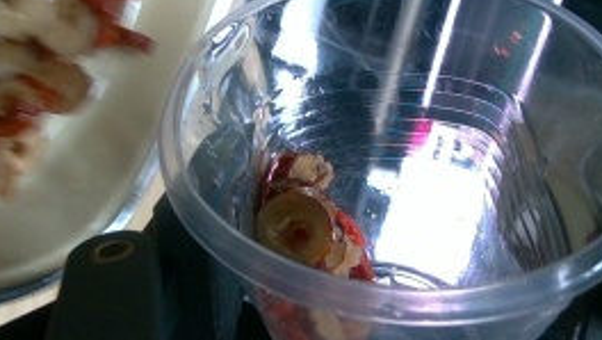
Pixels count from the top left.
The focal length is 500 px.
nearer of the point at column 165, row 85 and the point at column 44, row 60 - The point at column 44, row 60.
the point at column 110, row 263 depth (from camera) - 0.071 m.
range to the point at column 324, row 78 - 0.140 m.
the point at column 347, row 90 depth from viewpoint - 0.147 m.
